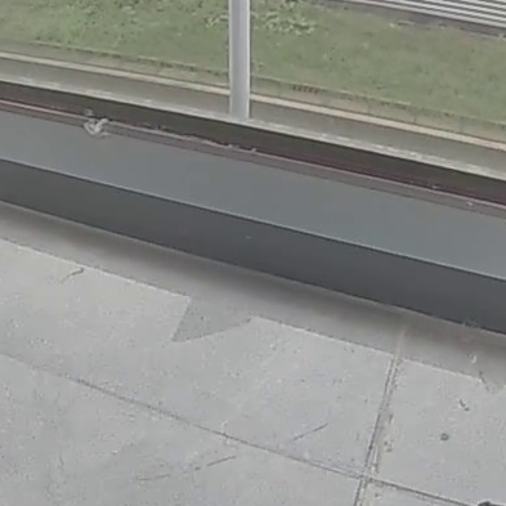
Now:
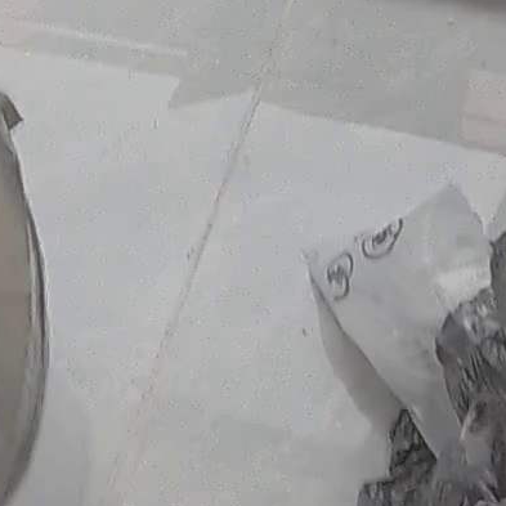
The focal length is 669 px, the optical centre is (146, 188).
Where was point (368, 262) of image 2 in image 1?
out of view
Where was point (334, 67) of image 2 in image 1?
[446, 475]
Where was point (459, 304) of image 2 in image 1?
out of view
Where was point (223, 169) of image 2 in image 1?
out of view
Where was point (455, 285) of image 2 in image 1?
out of view
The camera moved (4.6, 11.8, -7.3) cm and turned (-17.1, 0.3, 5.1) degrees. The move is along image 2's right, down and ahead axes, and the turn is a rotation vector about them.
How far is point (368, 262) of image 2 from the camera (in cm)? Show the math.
Match in image 1: out of view, so can't triangulate
Depth by eye: about 29.7 cm
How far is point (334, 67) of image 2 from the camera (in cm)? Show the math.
Match in image 1: (446, 475)
Lens distortion: too large to triangulate
Depth by eye: about 43.5 cm
